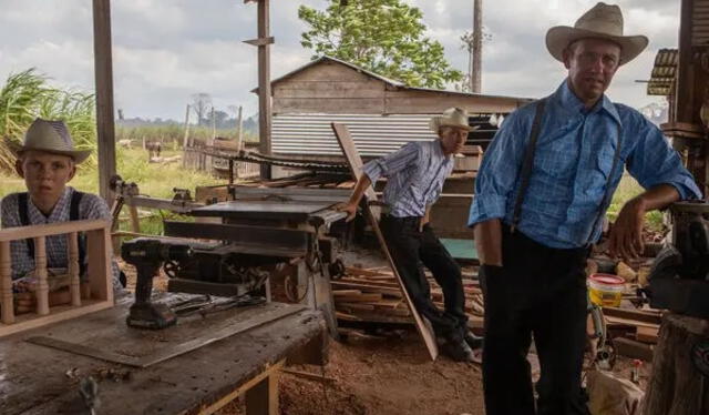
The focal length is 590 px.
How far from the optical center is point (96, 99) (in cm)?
580

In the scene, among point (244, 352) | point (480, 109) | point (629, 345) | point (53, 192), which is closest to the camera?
point (244, 352)

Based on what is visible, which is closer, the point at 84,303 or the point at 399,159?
the point at 84,303

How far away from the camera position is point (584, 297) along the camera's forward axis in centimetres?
276

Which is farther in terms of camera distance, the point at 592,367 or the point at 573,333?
the point at 592,367

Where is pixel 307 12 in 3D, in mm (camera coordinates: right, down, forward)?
(-1561, -6445, 19562)

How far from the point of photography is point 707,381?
7.25 ft

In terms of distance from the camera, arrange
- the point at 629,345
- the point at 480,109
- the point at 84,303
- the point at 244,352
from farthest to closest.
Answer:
the point at 480,109 → the point at 629,345 → the point at 84,303 → the point at 244,352

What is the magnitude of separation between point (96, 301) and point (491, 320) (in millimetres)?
1792

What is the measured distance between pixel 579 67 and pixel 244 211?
2539mm

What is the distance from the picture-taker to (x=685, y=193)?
2629 mm

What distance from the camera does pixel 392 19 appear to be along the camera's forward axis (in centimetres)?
1925

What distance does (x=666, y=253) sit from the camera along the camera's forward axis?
7.23ft

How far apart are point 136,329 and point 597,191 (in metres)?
2.04

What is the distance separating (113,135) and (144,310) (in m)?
4.15

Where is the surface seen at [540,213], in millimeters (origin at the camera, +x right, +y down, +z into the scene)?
(831, 27, 2643)

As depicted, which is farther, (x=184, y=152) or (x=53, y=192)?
(x=184, y=152)

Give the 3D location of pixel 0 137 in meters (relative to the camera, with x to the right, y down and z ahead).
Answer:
(-6.85, -1.36, 11.41)

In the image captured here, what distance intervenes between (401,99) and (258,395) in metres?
9.07

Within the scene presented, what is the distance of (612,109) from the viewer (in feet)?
8.80

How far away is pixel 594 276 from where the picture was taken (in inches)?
243

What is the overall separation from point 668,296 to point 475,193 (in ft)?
2.96

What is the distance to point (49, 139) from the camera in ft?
9.59
